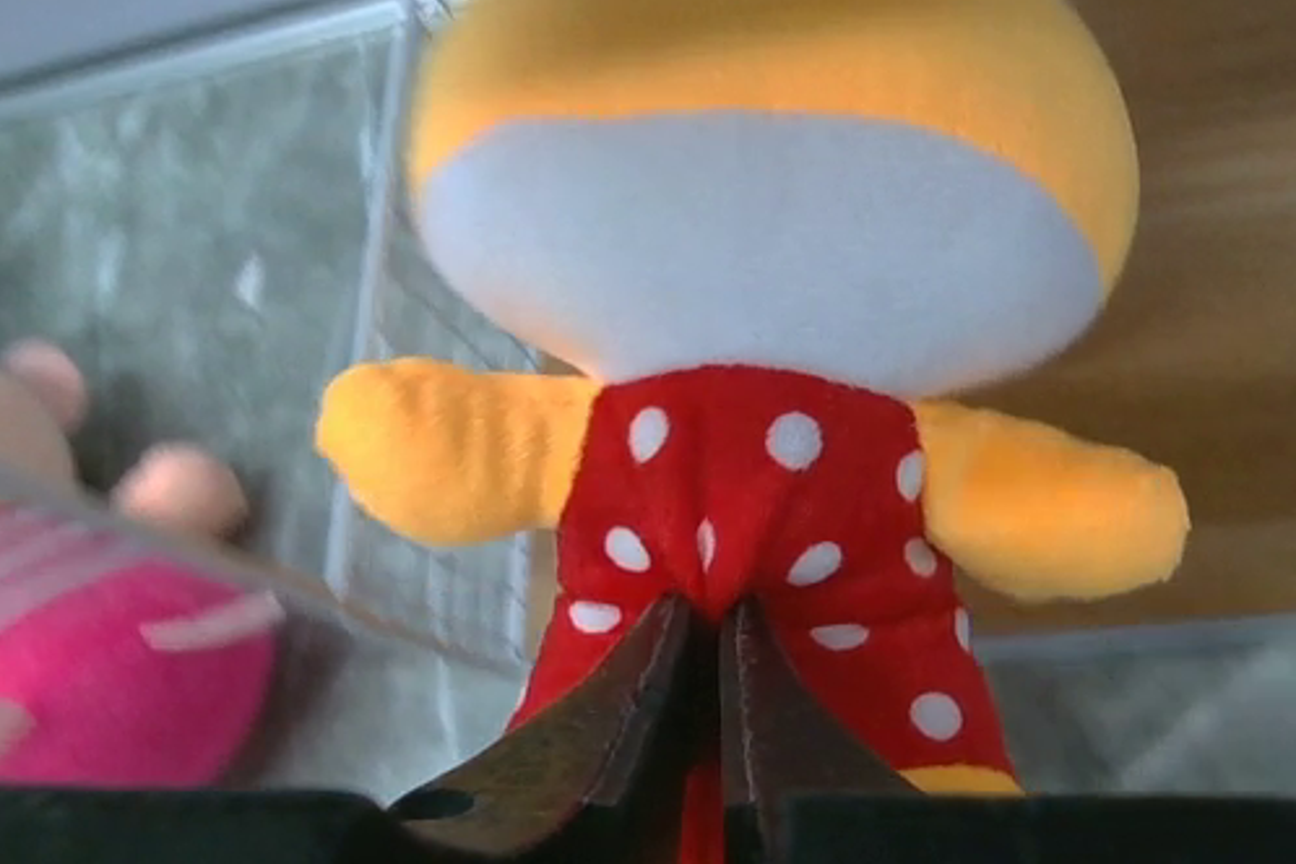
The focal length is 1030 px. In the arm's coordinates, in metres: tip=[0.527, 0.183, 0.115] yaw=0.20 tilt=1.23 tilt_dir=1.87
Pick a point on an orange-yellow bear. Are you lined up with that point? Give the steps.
Orange-yellow bear: at (763, 217)
Going straight down, the gripper lands at: (706, 621)
Offset right in the image ≈ 0.016 m
Offset up in the image ≈ 0.047 m
Image right, in the arm's axes = (cos(yaw), sin(yaw)) = (cos(0.20), sin(0.20)) = (0.980, 0.199)
Image up, in the arm's axes = (-sin(yaw), cos(yaw)) = (-0.199, 0.980)
Move = offset right × image right + offset up × image up = 0.016 × (0.980, 0.199) + 0.047 × (-0.199, 0.980) = (0.006, 0.049) m
Target = tip + move = (0.527, 0.183) + (0.006, 0.049) = (0.533, 0.232) m
Distance to move = √(0.006² + 0.049²) = 0.049 m
Lined up (within 0.02 m)? 0.049 ≥ 0.02, so no
